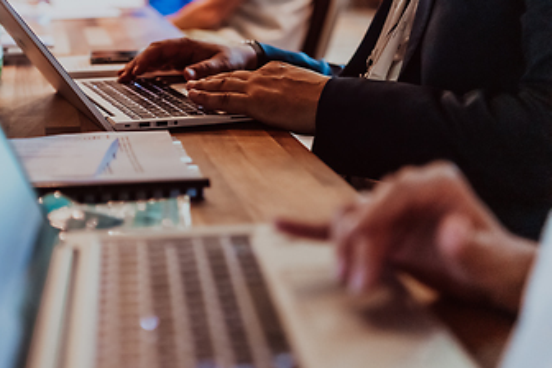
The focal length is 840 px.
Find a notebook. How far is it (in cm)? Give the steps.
Position in the image: (115, 173)
Edges: (20, 158), (207, 179)
Size in pixels = √((207 - 20)² + (179 - 158)²) = 188 px
Real size ≈ 20.8 cm
Distance from the camera = focal length × real size / size in pixels = 840 × 20.8 / 188 = 92.9 cm
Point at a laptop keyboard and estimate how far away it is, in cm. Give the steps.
Position in the image: (145, 99)
Edges: (82, 82), (212, 112)
Size in pixels = √((212 - 82)² + (112 - 82)²) = 133 px
Real size ≈ 19.9 cm
Distance from the camera = focal length × real size / size in pixels = 840 × 19.9 / 133 = 125.7 cm
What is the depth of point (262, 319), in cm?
64.5
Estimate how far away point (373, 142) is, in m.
1.08
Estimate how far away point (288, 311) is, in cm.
65.3
